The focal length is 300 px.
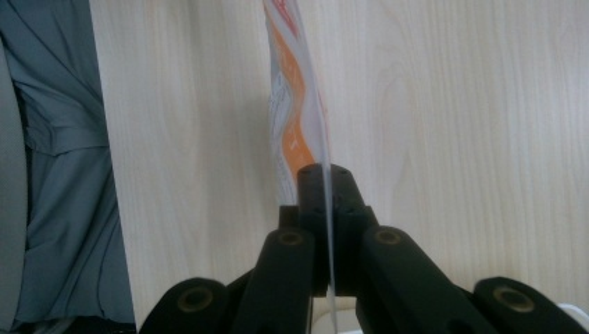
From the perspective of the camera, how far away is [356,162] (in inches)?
10.88

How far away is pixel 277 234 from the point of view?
2.92 inches

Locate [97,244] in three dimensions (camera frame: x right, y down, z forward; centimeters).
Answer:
(-21.2, 8.4, 32.4)

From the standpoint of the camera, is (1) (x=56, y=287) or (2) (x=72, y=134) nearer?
(2) (x=72, y=134)

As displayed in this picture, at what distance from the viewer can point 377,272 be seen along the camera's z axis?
63 millimetres

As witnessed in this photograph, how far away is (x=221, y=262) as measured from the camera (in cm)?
27.1

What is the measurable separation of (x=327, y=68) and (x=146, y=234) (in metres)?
0.22

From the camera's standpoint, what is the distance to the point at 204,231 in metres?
0.27

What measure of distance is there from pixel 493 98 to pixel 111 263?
1.390ft

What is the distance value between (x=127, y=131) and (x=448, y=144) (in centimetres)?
29.0

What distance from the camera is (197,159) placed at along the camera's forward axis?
26.5cm

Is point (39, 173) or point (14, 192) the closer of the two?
point (14, 192)

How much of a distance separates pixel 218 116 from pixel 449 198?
22.6 centimetres

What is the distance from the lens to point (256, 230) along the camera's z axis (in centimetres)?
27.2

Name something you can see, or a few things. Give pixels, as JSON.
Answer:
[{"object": "pouch", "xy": [296, 117]}]

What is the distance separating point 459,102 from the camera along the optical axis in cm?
28.1

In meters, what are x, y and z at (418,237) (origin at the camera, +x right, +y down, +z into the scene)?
(0.117, 0.066, 0.283)

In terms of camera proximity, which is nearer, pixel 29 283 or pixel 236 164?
pixel 236 164
